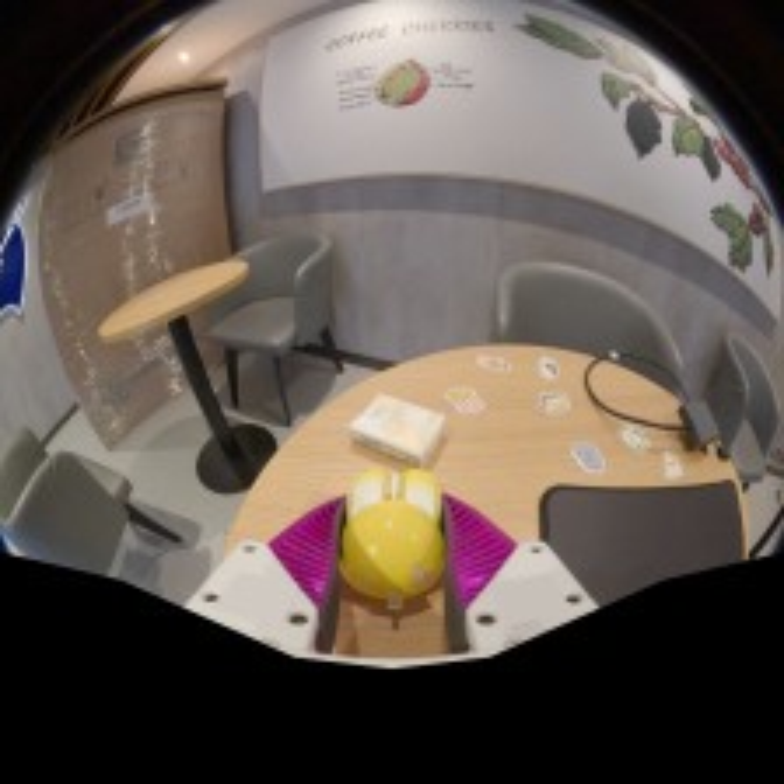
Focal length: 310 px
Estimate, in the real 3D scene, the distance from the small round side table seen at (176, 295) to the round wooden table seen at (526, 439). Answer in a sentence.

Measured in 3D, the distance from the small round side table seen at (176, 295) to the round wooden table seen at (526, 439) is 86.3 cm.

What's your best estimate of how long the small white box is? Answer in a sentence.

The overall length of the small white box works out to 7.1 cm.

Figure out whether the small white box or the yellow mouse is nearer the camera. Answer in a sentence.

When the yellow mouse and the small white box are compared by distance to the camera, the closer is the yellow mouse.

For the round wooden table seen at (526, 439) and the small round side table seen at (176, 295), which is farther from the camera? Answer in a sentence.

Of the round wooden table seen at (526, 439) and the small round side table seen at (176, 295), the one with the larger depth is the small round side table.

